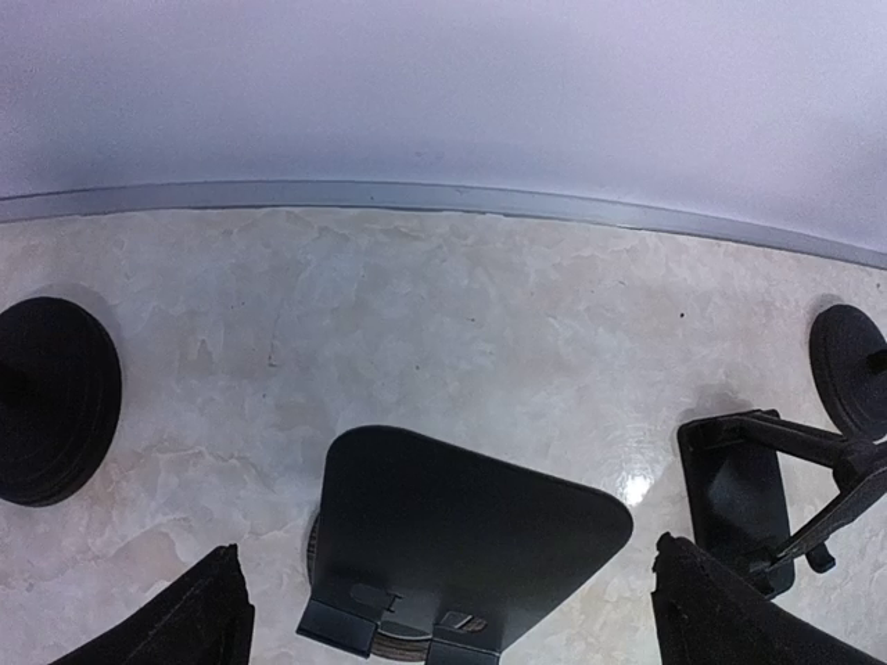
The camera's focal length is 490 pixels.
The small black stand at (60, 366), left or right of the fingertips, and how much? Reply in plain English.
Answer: Estimate: 194 mm left.
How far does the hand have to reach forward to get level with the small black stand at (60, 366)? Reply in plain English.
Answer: Looks like 104 mm.
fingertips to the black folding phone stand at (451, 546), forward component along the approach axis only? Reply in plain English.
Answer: 10 mm in the pointing direction.
